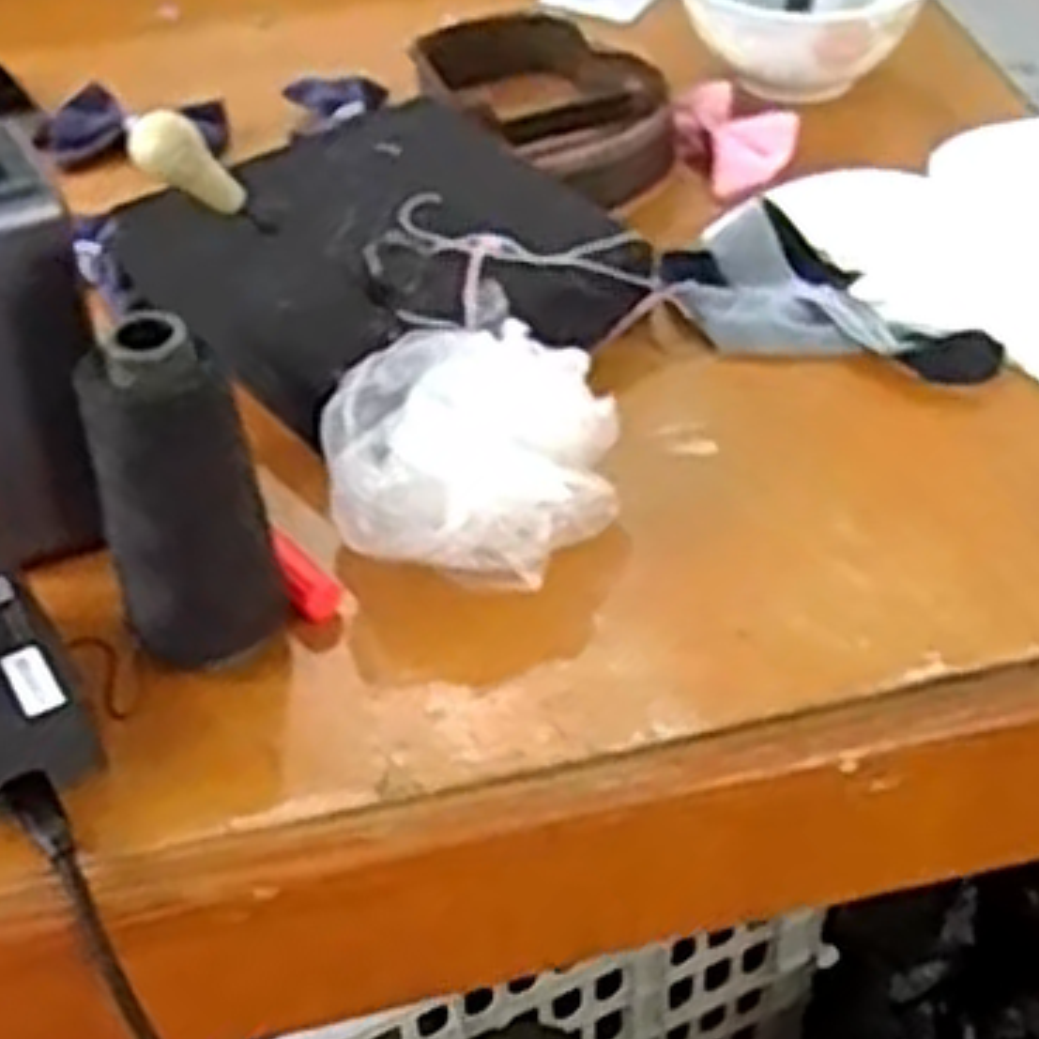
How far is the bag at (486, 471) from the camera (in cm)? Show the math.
Opposite edges: (320, 434), (618, 434)
Physical size ≈ 9.9 cm
Apparent size = 618 − 320 = 298 px
Focal length ≈ 1710 px
Depth = focal length × physical size ÷ apparent size = 1710 × 9.9 ÷ 298 = 56.8 cm
